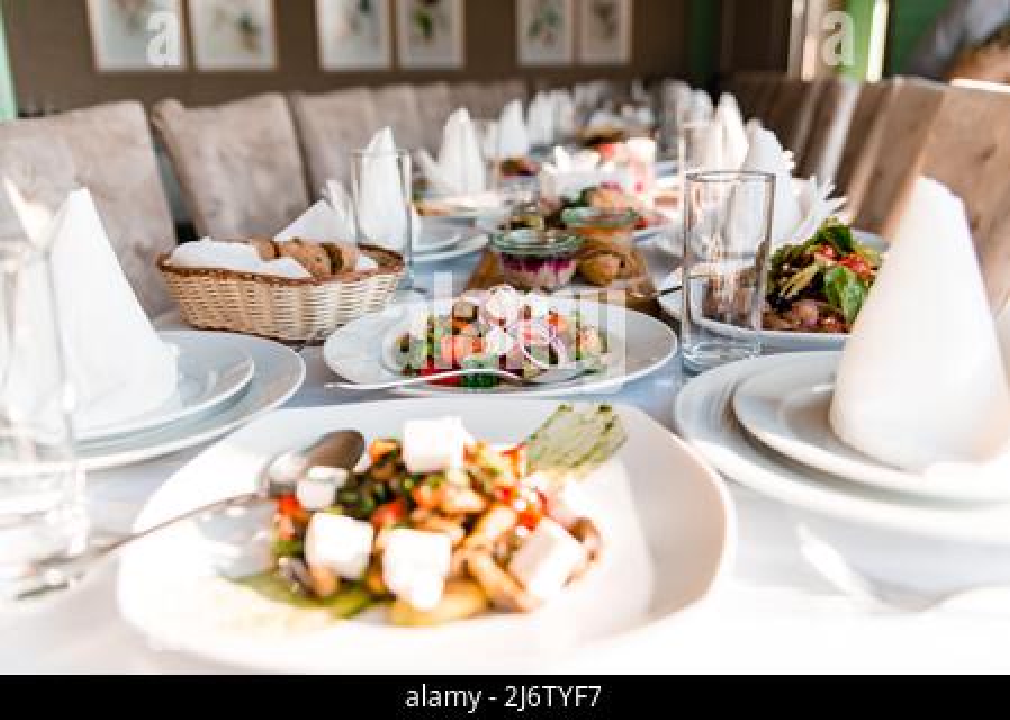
What is the length of the drinking glass at pixel (x=725, y=266) at its widest or tallest, whichever is longer? 13.2cm.
What is the length of the white dinner plate at pixel (x=487, y=642) at its widest or tallest, whichever is longer? 29.2cm.
Determine whether the drinking glass at pixel (x=725, y=266) is wider than 10cm. True or false? False.
which of the silver spoon at pixel (x=268, y=489) and the drinking glass at pixel (x=725, y=266) does the camera see from farther away The drinking glass.
